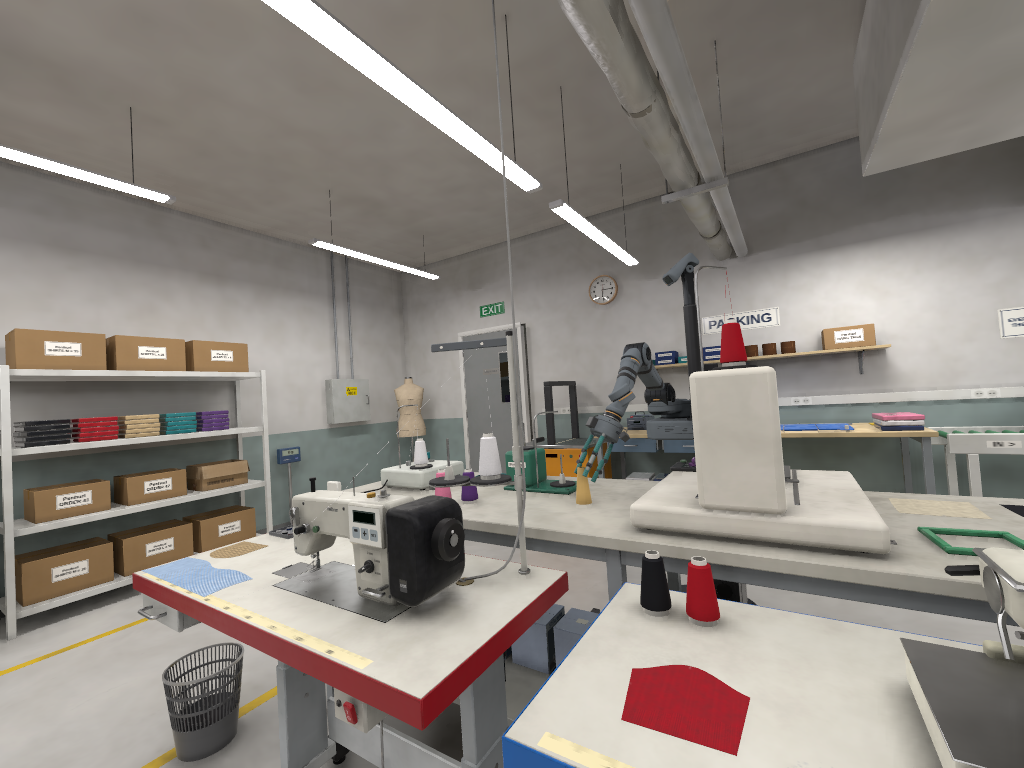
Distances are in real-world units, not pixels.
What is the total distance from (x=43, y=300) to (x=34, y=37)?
5.998 feet

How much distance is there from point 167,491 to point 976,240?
20.000ft

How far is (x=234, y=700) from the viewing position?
1.628 meters

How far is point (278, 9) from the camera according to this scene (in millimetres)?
1116

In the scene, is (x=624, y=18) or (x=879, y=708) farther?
(x=624, y=18)

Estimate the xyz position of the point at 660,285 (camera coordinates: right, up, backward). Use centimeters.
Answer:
(141.8, 94.1, -412.2)

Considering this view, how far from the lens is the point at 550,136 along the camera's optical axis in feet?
10.073

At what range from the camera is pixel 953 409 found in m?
3.049

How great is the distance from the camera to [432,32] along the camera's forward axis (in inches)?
84.41

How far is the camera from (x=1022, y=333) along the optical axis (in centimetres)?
286.9

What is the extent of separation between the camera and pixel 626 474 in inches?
167.23

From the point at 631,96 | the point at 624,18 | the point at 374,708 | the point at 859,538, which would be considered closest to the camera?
the point at 374,708

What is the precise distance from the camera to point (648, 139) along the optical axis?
190.9cm

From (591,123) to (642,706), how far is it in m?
3.256

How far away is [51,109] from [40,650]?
3052mm

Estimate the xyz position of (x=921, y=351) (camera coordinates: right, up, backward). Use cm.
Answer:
(297.7, 23.6, -313.8)

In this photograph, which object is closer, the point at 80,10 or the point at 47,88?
the point at 80,10

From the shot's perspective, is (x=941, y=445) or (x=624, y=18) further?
(x=941, y=445)

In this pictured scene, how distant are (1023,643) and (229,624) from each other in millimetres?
3075

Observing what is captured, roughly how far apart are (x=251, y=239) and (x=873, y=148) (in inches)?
193.20

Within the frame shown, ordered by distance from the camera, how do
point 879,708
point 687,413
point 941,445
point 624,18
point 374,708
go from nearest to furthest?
point 879,708, point 374,708, point 624,18, point 687,413, point 941,445

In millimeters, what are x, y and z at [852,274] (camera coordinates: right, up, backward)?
(2640, 849, -3346)

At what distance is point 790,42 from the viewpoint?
2.355 meters
